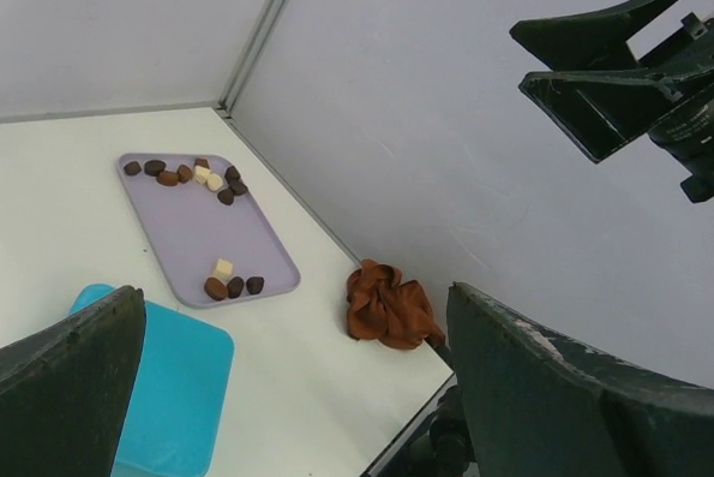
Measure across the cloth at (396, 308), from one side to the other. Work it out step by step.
True size ≈ 13.7 cm
Opposite edges: (396, 268), (396, 347)
Size in the image = 347 − 268 = 79 px
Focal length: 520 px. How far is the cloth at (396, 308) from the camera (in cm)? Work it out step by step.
Depth = focal length × true size ÷ size in the image = 520 × 13.7 ÷ 79 = 90.2 cm
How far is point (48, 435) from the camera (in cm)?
9.0
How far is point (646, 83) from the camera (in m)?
0.328
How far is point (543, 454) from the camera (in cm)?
8.9
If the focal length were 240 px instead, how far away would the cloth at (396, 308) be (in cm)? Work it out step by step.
Depth = focal length × true size ÷ size in the image = 240 × 13.7 ÷ 79 = 41.6 cm
